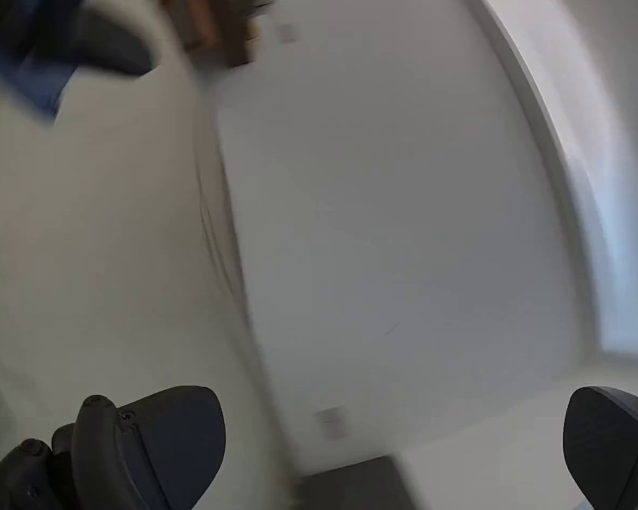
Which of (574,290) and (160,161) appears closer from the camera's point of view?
(160,161)

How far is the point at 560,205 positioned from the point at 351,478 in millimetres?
1941

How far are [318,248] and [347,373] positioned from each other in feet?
2.04

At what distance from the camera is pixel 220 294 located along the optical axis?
111.2 cm

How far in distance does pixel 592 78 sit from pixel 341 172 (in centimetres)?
168.3

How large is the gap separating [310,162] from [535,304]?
1.49m

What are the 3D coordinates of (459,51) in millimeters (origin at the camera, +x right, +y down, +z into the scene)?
(841, -1358, 1547)

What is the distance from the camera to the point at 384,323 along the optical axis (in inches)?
56.21

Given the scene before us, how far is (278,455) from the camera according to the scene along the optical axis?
3.742 feet

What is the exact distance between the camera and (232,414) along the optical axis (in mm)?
883

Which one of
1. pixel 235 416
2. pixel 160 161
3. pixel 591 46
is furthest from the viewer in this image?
pixel 591 46

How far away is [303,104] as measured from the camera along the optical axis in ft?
5.03

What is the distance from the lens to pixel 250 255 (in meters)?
1.47

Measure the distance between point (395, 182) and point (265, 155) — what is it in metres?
0.69

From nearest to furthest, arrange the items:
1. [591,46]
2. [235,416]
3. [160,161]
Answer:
1. [160,161]
2. [235,416]
3. [591,46]

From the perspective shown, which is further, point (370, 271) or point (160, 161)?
point (370, 271)

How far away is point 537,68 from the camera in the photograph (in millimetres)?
1443

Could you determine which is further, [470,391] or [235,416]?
[470,391]

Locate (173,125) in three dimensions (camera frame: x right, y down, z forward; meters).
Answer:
(-0.523, -0.424, 0.929)

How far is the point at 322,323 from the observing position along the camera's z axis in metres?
1.44

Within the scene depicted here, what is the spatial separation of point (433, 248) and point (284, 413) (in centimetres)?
112.5

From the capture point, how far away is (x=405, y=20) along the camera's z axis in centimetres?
157.4

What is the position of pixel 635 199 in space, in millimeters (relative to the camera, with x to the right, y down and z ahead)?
(1784, -323, 1050)
